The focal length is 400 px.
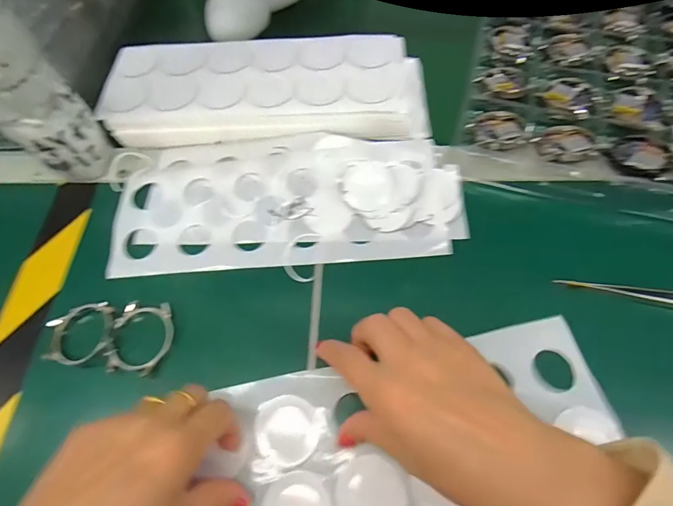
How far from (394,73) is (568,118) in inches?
6.49

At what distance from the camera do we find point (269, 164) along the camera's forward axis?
1.170 ft

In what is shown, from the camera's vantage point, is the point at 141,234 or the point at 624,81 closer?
the point at 141,234

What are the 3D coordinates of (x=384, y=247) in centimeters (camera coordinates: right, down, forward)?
(3.9, -0.4, 32.5)

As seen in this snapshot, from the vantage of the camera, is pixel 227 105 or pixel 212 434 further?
pixel 227 105

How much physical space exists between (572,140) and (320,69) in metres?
0.23

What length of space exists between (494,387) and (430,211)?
16.2 cm

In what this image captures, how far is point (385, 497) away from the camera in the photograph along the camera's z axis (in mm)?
243

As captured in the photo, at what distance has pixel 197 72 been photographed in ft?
1.23

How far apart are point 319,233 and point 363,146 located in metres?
0.09

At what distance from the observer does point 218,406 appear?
234mm

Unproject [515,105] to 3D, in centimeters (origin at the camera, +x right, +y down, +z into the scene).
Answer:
(16.8, -13.8, 37.2)

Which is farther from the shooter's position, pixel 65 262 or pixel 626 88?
pixel 626 88

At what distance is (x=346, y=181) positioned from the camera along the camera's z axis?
33.9 centimetres

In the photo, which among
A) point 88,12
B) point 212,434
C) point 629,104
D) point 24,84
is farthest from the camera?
point 88,12

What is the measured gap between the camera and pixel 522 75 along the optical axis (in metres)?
0.40

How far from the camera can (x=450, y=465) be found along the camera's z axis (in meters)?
0.19

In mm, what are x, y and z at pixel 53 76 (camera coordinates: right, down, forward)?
(-212, -132, 297)

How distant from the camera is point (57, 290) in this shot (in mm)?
326

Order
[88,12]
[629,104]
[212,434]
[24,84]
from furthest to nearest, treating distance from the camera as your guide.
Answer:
[88,12], [629,104], [24,84], [212,434]

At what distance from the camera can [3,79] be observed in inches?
10.52

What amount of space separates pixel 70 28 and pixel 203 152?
0.19 meters

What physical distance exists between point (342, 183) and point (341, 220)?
0.03 m
